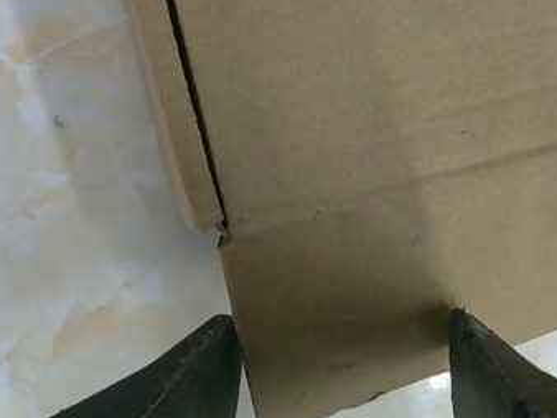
(1) How far away does the spot at pixel (388,239) sit from the point where this was shot?
Solution: Somewhere near 13.1 centimeters.
(2) depth from camera for the spot at pixel (422,107)
Solution: The camera is 12.6 centimeters from the spot at pixel (422,107).
(3) Work out how far the spot at pixel (211,50) is from the camera's viewpoint.
Solution: Roughly 11.3 centimeters from the viewpoint.
(4) How far does the camera sit from the spot at pixel (79,397)?
Solution: About 16.5 centimeters from the camera.
